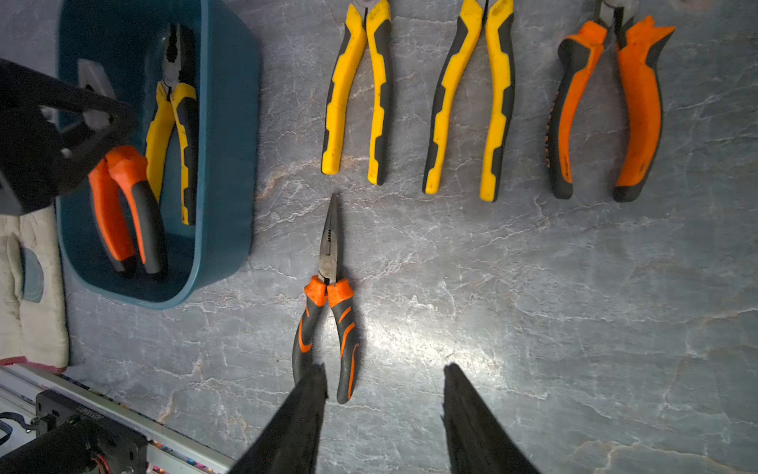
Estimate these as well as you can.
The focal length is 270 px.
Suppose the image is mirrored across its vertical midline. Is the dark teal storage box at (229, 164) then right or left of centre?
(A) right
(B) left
A
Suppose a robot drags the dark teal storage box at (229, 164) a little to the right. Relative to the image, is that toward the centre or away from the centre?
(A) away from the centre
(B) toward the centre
B
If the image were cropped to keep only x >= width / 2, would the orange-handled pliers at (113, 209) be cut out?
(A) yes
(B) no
A
